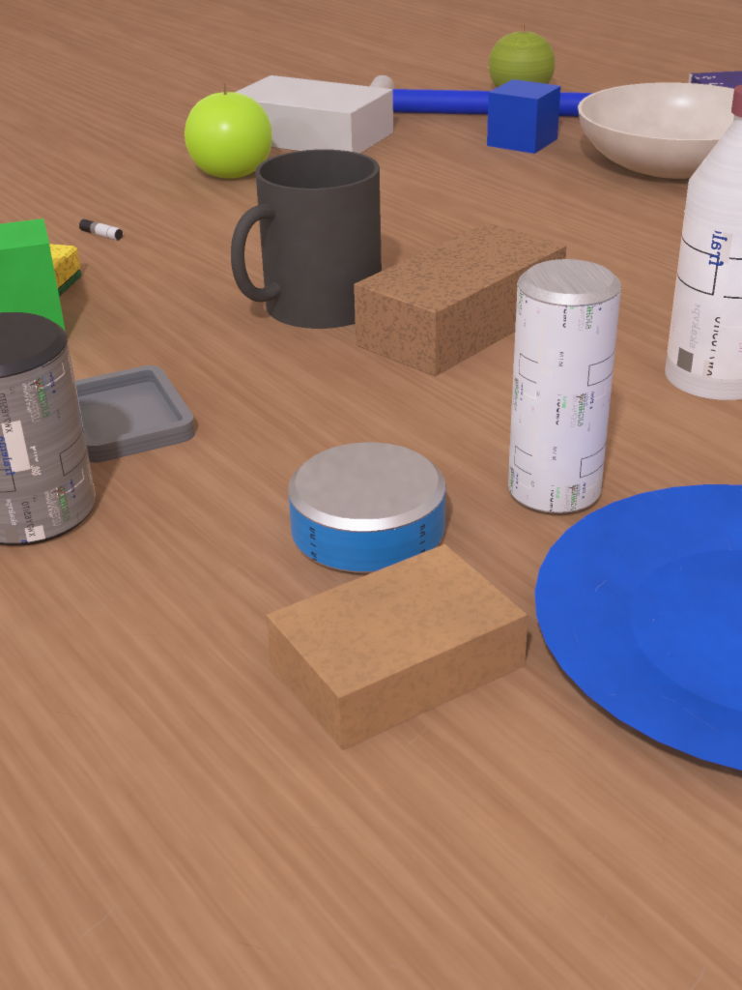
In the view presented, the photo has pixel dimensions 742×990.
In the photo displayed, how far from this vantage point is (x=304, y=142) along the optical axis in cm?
122.2

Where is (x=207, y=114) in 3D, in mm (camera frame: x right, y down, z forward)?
(-152, -353, 1116)

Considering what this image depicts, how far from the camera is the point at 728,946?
44.1 centimetres

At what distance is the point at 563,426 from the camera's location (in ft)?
2.096

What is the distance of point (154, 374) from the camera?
805 millimetres

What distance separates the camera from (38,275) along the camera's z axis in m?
0.843

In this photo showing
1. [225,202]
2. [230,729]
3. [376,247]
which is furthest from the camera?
[225,202]

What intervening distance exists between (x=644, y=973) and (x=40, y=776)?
262mm

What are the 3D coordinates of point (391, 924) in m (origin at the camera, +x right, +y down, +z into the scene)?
(0.008, 0.162, 0.452)

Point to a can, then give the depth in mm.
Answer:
(366, 507), 624 mm

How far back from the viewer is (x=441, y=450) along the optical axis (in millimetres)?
736

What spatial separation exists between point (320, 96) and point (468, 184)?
0.684ft

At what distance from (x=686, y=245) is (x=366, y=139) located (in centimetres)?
55.5

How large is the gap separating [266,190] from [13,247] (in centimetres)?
17.9

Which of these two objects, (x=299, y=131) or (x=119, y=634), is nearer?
(x=119, y=634)

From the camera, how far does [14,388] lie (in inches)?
23.94

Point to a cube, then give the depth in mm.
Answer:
[523, 116], 1194 mm

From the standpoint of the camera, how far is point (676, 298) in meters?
0.775

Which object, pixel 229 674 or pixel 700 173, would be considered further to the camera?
pixel 700 173
